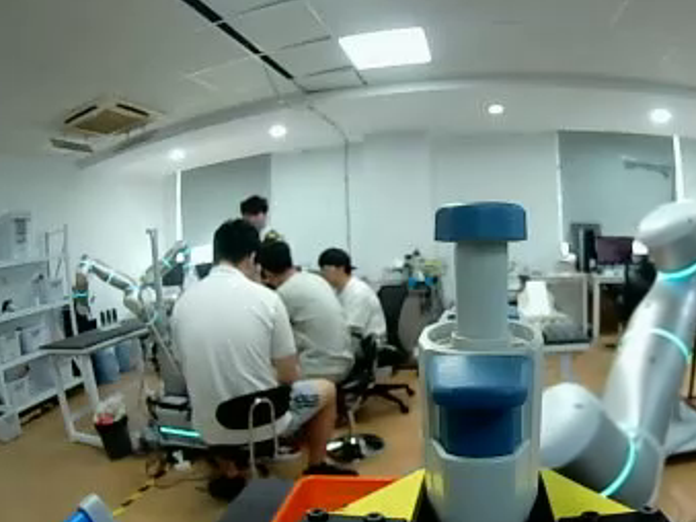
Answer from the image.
Estimate the camera's range to the spot at (183, 179). Roughly is fine. Say it as you would aloud.
Six hundred eleven centimetres.
How far from the camera would you say the spot at (116, 225) is? Roughly is fine. Say it as you would aloud.
Five hundred seventeen centimetres.
Using depth, how far is the spot at (555, 9) from the spot at (183, 179)? Roughly is fine. Say it as you would aloud.
Five hundred thirty-seven centimetres.
So how far away from us is the spot at (555, 9) in this picture? Roughly is fine. Say it as you would aloud.
Two hundred eighteen centimetres.
Tell me how far into the scene the spot at (559, 7) sits, measured from the camera. Roughly is fine. Say it as you would aloud.
Two hundred fifteen centimetres.
Estimate depth: the spot at (596, 130). Roughly is fine. Say it as you would aloud.
Four hundred fifty-nine centimetres.
Which has the lower depth value, the spot at (300, 239) or the spot at (473, 358)?
The spot at (473, 358).
